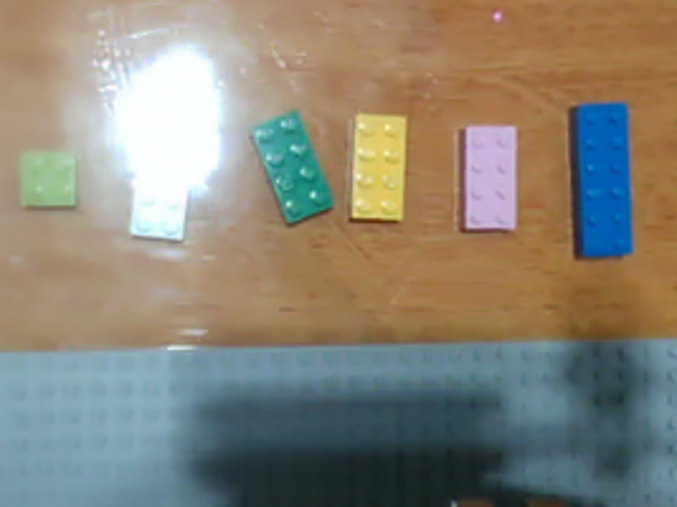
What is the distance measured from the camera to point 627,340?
0.370 metres

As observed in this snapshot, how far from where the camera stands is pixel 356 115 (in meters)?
0.361

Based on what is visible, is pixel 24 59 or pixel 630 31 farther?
pixel 630 31

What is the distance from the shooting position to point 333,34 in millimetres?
360

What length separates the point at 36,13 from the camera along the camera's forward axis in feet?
1.143

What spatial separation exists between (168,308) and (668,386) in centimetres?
16.2

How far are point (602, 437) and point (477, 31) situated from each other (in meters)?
0.136

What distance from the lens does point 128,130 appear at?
35.2 cm

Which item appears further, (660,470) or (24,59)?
(660,470)

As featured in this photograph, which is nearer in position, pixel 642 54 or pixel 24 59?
pixel 24 59

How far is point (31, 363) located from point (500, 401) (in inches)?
5.76

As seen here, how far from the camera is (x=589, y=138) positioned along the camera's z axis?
1.179 ft

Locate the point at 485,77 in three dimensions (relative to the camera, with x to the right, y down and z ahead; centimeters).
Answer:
(4.7, -5.6, 36.7)

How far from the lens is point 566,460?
0.368 m

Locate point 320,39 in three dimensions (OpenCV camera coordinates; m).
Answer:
(-0.006, -0.067, 0.360)

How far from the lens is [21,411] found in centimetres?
34.6

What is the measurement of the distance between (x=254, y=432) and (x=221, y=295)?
4.4cm

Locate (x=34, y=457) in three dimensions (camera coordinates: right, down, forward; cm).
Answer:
(-9.2, 6.2, 34.6)

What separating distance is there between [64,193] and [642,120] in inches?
7.26

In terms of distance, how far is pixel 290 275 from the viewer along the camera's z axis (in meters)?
0.358

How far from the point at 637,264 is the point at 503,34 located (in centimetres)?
8.6
